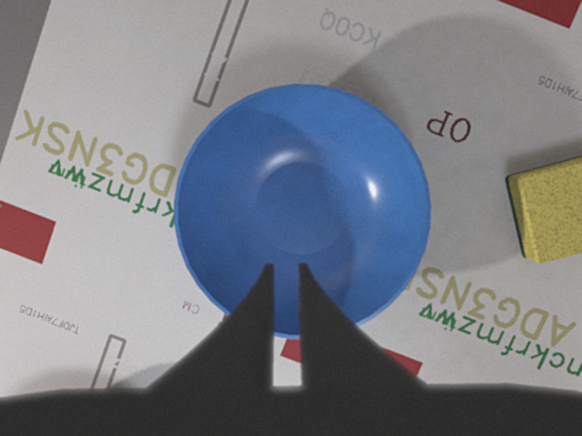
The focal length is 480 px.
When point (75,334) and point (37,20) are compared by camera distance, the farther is point (37,20).
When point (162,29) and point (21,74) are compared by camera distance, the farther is point (21,74).
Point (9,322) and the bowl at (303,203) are 274 millimeters apart.
